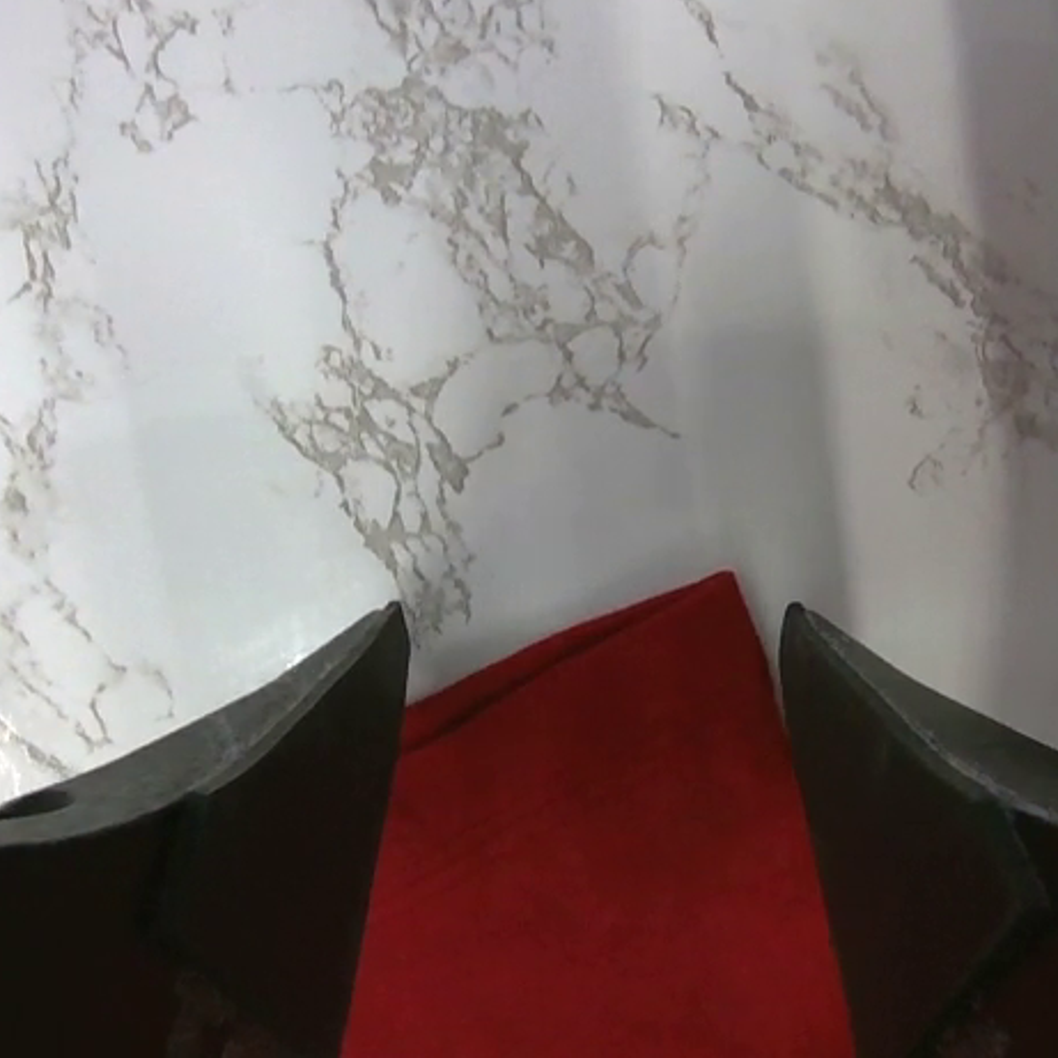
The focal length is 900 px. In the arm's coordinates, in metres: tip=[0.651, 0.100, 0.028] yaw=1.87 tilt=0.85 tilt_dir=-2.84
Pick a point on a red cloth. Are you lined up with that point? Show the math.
Red cloth: pixel (595, 887)
Spot straight below the gripper: (592, 628)
Gap right in the image: about -0.001 m
Gap up in the image: about -0.047 m
Image right, in the arm's axes = (cos(yaw), sin(yaw)) = (cos(1.87), sin(1.87)) = (-0.295, 0.956)
Image up, in the arm's axes = (-sin(yaw), cos(yaw)) = (-0.956, -0.295)
Move = gap right * image right + gap up * image up = -0.001 * (-0.295, 0.956) + (-0.047) * (-0.956, -0.295) = (0.045, 0.013) m
New position = tip + move = (0.651, 0.100) + (0.045, 0.013) = (0.696, 0.113) m
Distance to move = sqrt(0.045^2 + 0.013^2) = 0.047 m
Lined up (within 0.02 m)? 0.047 >= 0.02, so no
